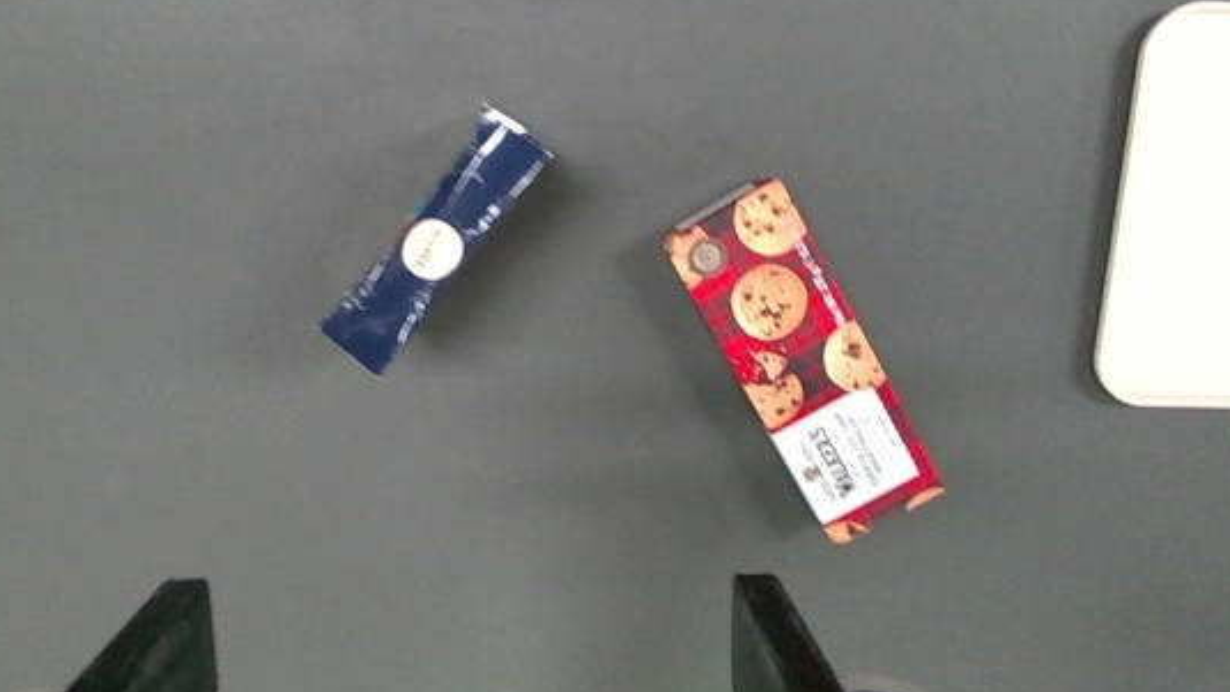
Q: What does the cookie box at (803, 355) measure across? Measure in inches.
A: 3.1 inches.
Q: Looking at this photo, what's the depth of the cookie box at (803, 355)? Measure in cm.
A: 52.1 centimeters.
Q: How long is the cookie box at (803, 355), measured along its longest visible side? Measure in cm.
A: 21.3 centimeters.
